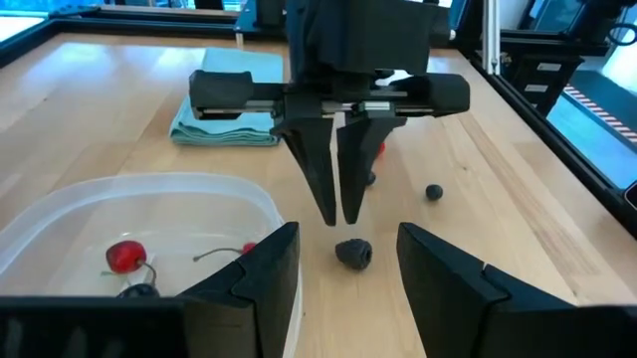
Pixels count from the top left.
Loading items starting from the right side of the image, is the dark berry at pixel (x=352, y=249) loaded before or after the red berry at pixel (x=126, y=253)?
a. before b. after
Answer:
a
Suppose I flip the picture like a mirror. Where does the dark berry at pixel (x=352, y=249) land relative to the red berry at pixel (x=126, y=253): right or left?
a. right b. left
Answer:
b
